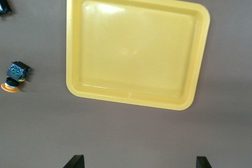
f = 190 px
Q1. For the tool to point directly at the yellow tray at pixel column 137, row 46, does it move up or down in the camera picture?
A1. Up.

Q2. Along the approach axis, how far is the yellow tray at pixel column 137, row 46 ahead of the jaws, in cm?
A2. 34.3 centimetres.

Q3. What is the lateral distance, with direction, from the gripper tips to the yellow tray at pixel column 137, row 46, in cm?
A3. Left: 3.3 centimetres.

